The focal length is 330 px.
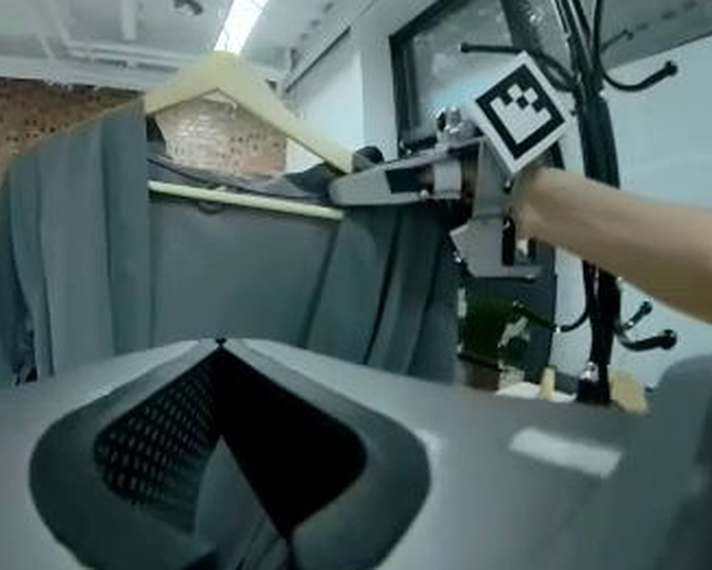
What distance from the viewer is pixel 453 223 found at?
278 millimetres

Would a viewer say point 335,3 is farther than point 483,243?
Yes

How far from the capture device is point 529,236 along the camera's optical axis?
0.900 ft

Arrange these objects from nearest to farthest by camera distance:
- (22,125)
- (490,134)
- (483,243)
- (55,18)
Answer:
1. (490,134)
2. (483,243)
3. (55,18)
4. (22,125)

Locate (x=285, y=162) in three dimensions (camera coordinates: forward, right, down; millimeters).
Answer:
(3144, -672, -1224)

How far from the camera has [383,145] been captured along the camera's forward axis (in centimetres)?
211.2

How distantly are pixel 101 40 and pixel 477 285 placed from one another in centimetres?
319.5

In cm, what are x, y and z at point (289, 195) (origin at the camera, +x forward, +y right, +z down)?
(27.5, -5.5, -7.6)

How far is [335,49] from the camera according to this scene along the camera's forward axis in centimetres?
224.8

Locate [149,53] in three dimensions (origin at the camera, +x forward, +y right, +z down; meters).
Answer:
(1.812, -1.547, -1.824)

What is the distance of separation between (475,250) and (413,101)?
224.0 cm

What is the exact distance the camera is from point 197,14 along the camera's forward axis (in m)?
1.365

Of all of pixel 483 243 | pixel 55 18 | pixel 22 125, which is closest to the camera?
pixel 483 243

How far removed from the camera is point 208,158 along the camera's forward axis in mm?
2687

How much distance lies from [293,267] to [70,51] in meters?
3.064

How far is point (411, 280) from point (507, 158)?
12.1 cm

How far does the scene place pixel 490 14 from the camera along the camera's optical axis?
1.517 m

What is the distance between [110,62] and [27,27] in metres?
0.884

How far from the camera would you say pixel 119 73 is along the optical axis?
6.470 feet

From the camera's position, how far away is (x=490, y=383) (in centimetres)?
215.9

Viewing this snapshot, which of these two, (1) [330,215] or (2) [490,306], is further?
(2) [490,306]

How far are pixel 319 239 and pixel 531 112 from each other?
0.184m

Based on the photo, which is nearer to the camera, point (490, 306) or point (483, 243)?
point (483, 243)
